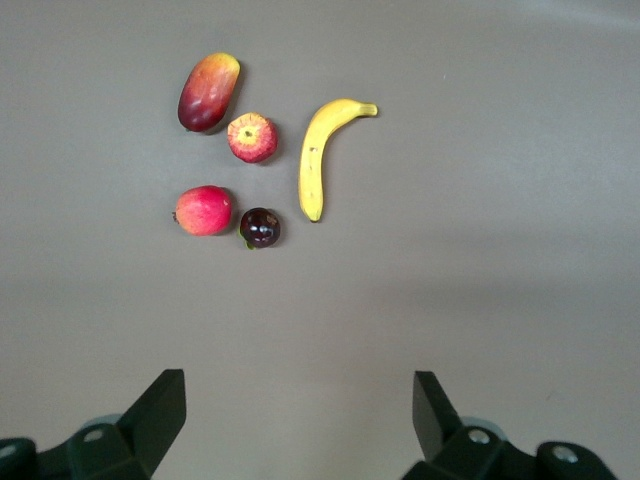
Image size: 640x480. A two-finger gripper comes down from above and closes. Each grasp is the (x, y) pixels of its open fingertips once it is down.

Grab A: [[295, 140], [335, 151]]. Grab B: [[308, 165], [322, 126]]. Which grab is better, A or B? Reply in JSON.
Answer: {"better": "A", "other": "too_narrow"}

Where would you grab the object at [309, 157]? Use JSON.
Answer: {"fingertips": [[298, 141], [331, 159]]}

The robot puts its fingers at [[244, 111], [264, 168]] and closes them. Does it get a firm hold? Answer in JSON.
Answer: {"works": true}

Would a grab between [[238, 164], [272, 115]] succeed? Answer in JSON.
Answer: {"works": true}

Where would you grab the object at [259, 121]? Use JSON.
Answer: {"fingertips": [[240, 166], [270, 112]]}

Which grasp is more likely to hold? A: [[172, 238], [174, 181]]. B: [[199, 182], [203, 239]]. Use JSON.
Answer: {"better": "B", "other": "misses"}

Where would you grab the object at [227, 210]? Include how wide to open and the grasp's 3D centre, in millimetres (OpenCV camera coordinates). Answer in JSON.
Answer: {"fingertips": [[201, 180], [210, 240]], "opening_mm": 90, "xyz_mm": [-174, -50, 577]}

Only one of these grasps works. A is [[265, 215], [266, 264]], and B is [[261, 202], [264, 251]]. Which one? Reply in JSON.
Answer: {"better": "B", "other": "finger_hits_object"}

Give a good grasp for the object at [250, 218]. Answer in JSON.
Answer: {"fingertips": [[251, 202], [271, 251]]}

